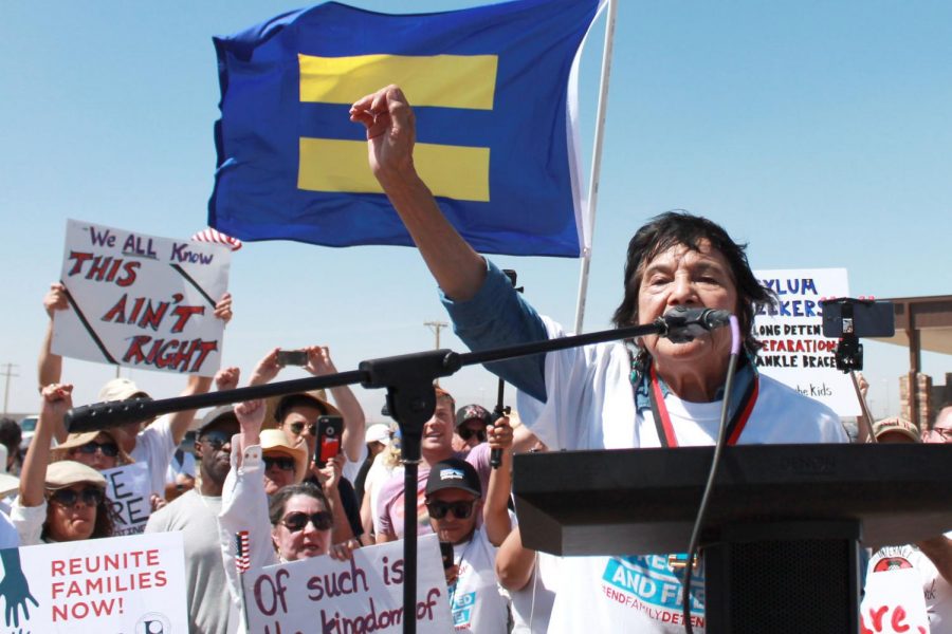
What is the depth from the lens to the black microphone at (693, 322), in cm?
171.8
